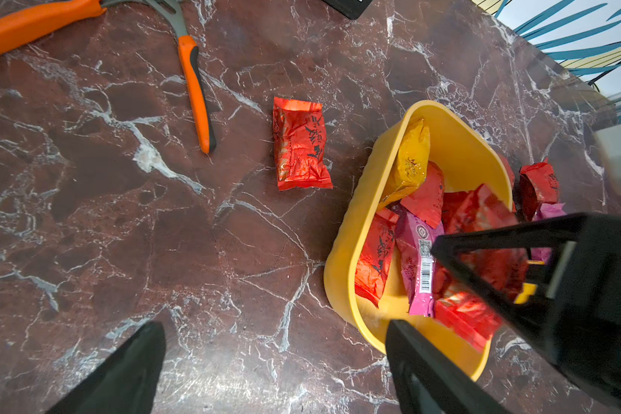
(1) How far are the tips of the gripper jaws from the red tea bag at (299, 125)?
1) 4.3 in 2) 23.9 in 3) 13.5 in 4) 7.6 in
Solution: 4
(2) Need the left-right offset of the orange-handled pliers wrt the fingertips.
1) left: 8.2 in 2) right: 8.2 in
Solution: 1
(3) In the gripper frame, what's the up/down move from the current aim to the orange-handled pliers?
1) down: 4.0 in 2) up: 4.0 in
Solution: 2
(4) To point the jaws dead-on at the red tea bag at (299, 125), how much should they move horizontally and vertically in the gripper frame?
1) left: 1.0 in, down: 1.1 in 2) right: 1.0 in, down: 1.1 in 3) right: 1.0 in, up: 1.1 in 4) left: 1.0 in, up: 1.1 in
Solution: 3
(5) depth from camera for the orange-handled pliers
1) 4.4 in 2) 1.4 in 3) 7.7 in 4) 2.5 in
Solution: 3
